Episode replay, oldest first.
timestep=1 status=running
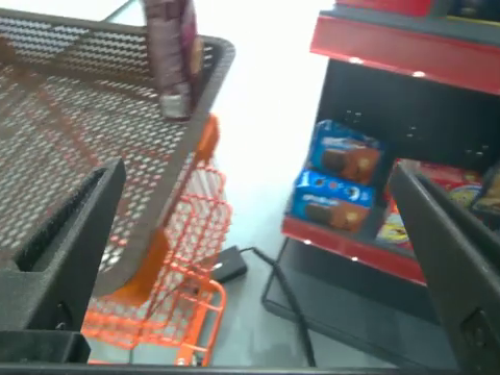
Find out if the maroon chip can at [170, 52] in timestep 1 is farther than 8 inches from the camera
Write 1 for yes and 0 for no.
1
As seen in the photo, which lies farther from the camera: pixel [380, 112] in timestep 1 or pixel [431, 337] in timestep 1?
pixel [431, 337] in timestep 1
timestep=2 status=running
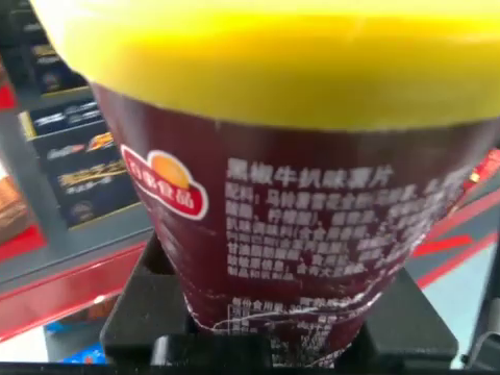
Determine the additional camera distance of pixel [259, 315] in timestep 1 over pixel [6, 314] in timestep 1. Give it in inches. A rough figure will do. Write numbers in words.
thirty-seven inches
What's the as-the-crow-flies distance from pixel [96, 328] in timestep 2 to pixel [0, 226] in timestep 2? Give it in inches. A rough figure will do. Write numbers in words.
sixteen inches
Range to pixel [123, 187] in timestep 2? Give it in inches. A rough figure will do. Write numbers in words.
thirteen inches
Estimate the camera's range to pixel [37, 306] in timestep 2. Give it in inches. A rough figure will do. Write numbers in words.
eleven inches
